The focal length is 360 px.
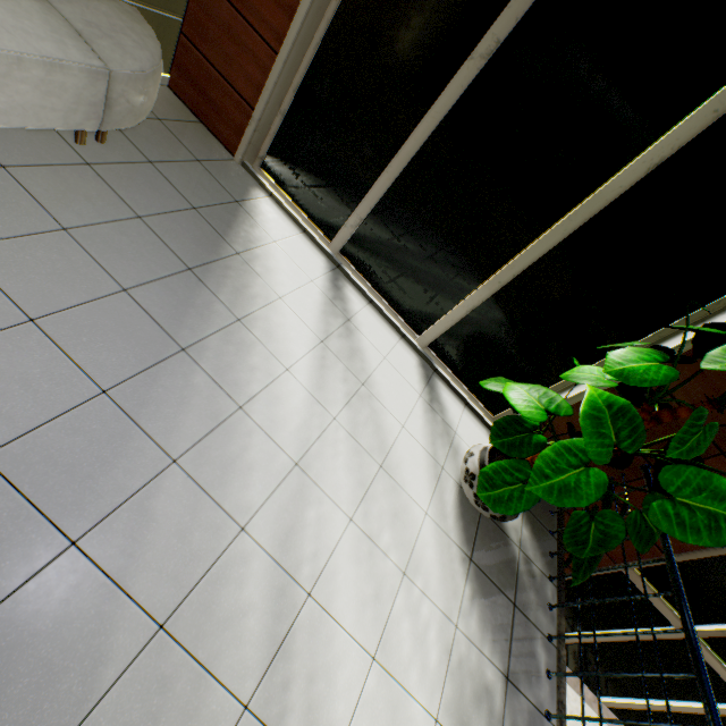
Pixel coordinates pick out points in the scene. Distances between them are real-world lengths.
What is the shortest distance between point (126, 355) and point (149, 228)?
1096 mm

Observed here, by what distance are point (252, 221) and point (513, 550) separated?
3.73 metres

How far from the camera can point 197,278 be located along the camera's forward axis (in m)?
2.61

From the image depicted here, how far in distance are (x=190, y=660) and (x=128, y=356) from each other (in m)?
1.49

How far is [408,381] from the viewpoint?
3.51m

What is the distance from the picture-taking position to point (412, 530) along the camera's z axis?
258 centimetres

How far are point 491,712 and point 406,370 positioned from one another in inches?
98.5

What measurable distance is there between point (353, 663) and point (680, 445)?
2.03 m

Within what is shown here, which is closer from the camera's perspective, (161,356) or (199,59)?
(161,356)

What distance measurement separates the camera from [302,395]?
2623 mm

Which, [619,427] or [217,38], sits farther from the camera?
[217,38]

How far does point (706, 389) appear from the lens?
9.53 ft

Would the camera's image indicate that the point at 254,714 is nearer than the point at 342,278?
Yes

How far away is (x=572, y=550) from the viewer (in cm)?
231

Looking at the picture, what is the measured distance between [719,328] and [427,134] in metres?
2.52

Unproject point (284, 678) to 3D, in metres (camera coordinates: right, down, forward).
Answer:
(-0.36, 1.46, 1.68)

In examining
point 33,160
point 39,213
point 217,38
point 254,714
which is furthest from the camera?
point 217,38

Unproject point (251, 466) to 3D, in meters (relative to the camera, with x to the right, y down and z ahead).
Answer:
(-0.65, 0.60, 2.11)

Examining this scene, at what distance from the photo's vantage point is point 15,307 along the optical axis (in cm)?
181

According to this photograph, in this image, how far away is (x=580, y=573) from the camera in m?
2.41

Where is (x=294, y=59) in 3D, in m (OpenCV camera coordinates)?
(-0.59, -2.61, 3.12)

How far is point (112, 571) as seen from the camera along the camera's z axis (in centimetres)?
152

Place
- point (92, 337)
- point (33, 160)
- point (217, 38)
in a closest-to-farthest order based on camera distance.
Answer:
point (92, 337) → point (33, 160) → point (217, 38)
